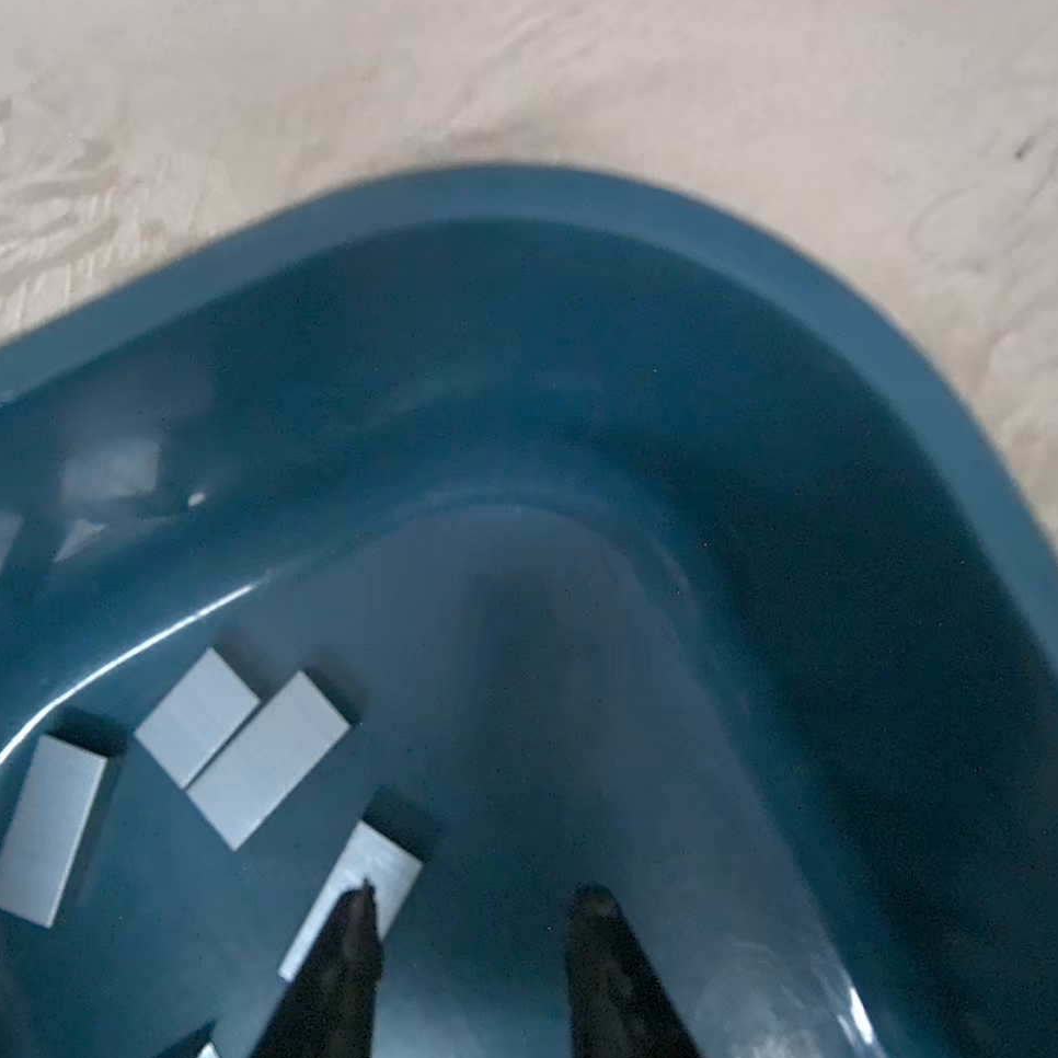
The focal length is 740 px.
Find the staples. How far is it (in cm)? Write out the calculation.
Location: (271, 761)
Endpoints: (208, 822), (325, 697)
Span in the image = sqrt((325 - 208)^2 + (822 - 697)^2) = 171 px
Actual span ≈ 2.7 cm
Distance = focal length * actual span / span in the image = 740 * 2.7 / 171 = 11.7 cm
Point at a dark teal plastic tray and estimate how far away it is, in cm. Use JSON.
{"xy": [572, 197], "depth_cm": 7.2}
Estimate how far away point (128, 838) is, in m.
0.125
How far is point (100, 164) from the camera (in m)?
0.145
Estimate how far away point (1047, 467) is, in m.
0.129
